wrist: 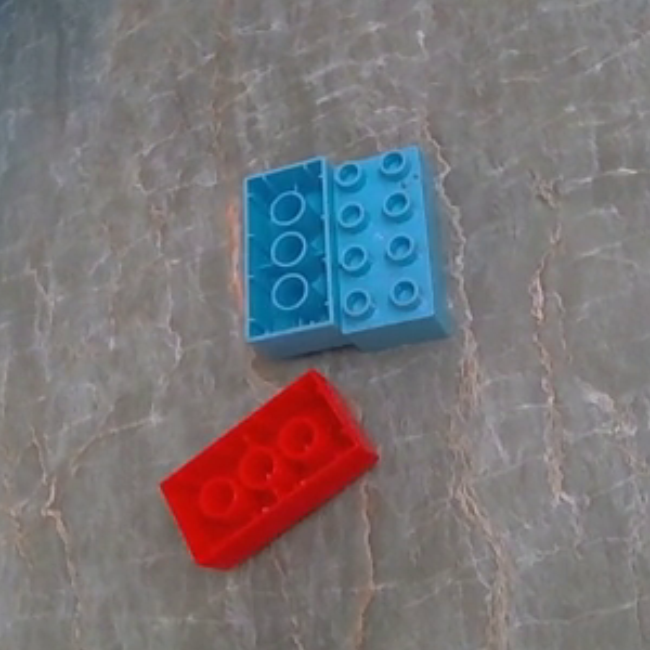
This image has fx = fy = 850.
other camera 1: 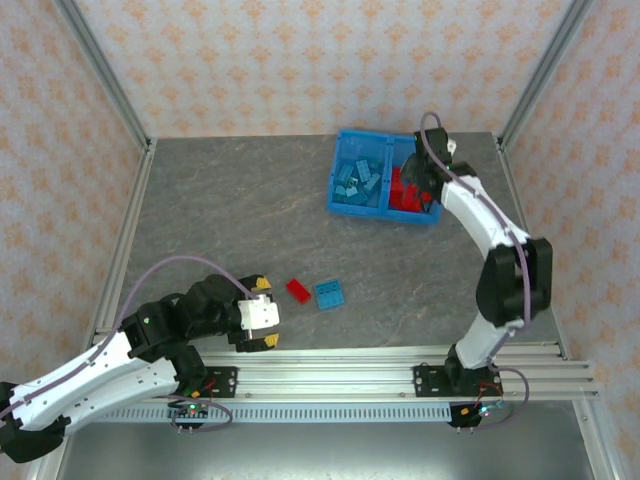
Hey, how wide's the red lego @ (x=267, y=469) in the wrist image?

Somewhere near 3.6 centimeters.

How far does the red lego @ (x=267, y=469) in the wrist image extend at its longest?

Estimated 6.7 centimeters.

